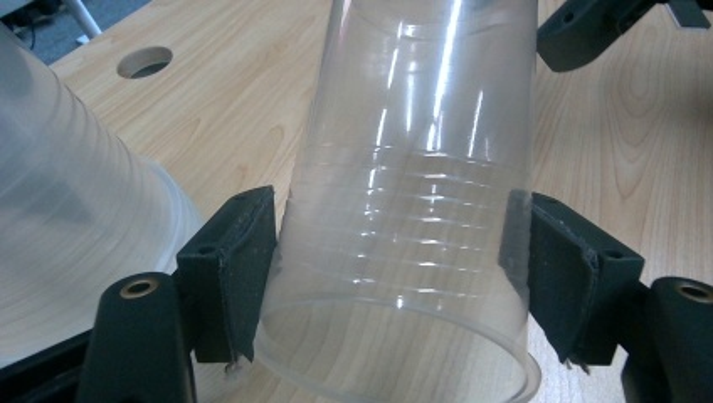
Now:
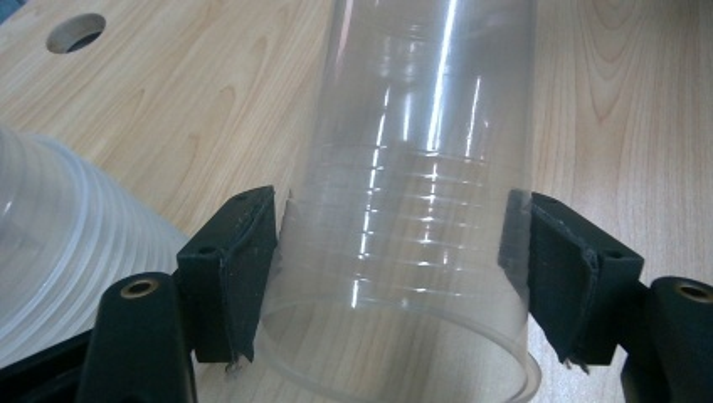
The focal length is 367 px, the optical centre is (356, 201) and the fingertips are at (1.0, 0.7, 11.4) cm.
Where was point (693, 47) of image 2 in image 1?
[710, 141]
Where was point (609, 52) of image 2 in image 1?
[633, 138]
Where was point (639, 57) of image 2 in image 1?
[661, 145]
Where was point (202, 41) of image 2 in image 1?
[258, 82]
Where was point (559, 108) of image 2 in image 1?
[584, 183]
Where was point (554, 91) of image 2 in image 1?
[580, 167]
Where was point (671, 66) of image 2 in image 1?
[691, 156]
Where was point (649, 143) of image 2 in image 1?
[670, 226]
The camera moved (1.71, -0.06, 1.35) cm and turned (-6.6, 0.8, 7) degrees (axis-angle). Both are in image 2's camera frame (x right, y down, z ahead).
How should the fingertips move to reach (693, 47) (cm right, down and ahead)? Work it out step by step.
Same point in image 1: (710, 141)
Lens distortion: small
Corrected for the turn = (710, 141) rotated by (6.6, -0.8, -7) degrees = (699, 54)
Disparity in y = 54 - 47 = 7 px, too small to triangulate
Estimated depth ≈ 21.1 cm
Right of the camera ≈ 19.6 cm
Down from the camera ≈ -9.0 cm
From the fingertips = (right, down, depth) - fingertips = (19.6, -9.0, 21.1) - (1.0, 0.7, 11.4) = (18.6, -9.7, 9.7) cm
Between the fingers? no
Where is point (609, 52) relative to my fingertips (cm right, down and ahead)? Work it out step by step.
Same point in image 1: (633, 138)
Lens distortion: small
Corrected for the turn = (633, 138) rotated by (6.6, -0.8, -7) degrees = (621, 60)
Disparity in x = 621 - 609 = 12 px
Pixels from centre = 621 - 356 = 265 px
Depth = (focal length · move right - pixels from centre · move ahead) / disparity = (367 · 1.71 - 265 · 1.35) / 12 = (627.57 - 357.75) / 12 = 269.82 / 12 = 22.5 cm
Right of the camera ≈ 15.7 cm
Down from the camera ≈ -9.3 cm
From the fingertips = (right, down, depth) - fingertips = (15.7, -9.3, 22.5) - (1.0, 0.7, 11.4) = (14.7, -10.0, 11.1) cm
Between the fingers? no
